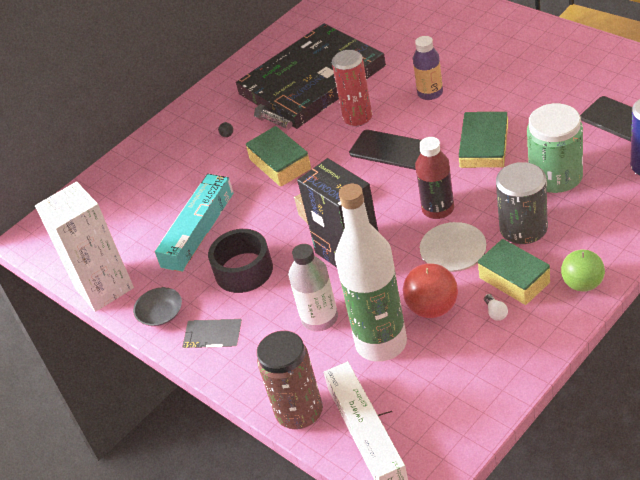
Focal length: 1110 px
The distance between the lens and the box at (x=305, y=75) is 2.05 metres.
The bulb at (x=495, y=308) is at a depth of 1.59 metres.
The estimated distance from the bottle at (x=369, y=282) to the spot at pixel (x=289, y=371) is 0.16 metres.
The vector from the box at (x=305, y=75) to the spot at pixel (x=211, y=346) has a length of 0.62 metres.
Between the spot at pixel (x=142, y=381) and the spot at pixel (x=44, y=287), the distance is 0.60 metres.
Straight-line distance, the spot at pixel (x=260, y=346) to the bulb at (x=495, y=308): 0.36 metres.
Looking through the camera, the bottle at (x=369, y=282) is about 1.47 metres away.
The real-world distance between the spot at pixel (x=329, y=213) and the spot at pixel (x=464, y=165) is approximately 0.32 metres.
